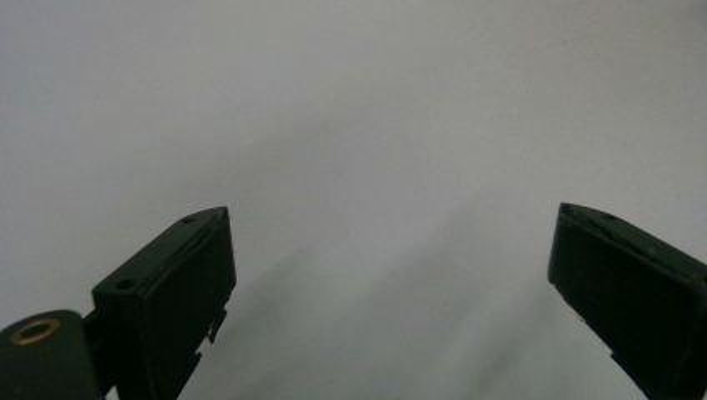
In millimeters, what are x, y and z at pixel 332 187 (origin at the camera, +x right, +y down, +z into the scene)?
(-8, -5, 142)

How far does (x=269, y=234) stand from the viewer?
0.131 metres

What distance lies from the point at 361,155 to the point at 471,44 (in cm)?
10.0

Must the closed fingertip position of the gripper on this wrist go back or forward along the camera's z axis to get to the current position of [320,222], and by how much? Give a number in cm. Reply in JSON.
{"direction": "forward", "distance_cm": 2.1}

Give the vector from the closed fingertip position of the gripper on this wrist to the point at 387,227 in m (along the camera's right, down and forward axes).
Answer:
(0.003, 0.003, 0.021)

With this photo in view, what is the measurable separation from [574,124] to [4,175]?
24.0 centimetres

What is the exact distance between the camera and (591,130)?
0.166 metres

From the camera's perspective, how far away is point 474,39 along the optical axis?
0.197 m

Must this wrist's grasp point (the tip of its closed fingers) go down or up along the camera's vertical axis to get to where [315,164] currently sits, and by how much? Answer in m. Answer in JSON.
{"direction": "up", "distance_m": 0.022}

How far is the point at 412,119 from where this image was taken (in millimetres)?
164

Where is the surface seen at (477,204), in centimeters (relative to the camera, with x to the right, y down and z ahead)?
(4.8, 0.1, 14.1)

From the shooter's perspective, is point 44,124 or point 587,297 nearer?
point 587,297

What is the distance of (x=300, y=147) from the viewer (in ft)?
0.498

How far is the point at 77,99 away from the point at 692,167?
10.75 inches

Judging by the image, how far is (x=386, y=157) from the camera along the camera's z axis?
15.1 centimetres

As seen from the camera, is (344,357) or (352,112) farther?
(352,112)

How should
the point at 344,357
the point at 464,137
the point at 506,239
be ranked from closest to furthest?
the point at 344,357, the point at 506,239, the point at 464,137

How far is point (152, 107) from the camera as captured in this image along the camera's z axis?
15.9 cm

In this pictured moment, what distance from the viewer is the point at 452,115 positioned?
0.166 meters

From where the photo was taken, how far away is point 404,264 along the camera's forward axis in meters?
0.127

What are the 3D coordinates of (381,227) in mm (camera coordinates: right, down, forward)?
(10, 10, 134)

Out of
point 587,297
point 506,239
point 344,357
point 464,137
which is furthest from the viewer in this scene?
point 464,137

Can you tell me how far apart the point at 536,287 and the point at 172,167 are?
0.143 meters

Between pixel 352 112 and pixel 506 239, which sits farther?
pixel 352 112

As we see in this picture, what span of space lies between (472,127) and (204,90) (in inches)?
4.87

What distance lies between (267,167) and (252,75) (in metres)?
0.056

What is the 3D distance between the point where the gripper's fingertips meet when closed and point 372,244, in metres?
0.019
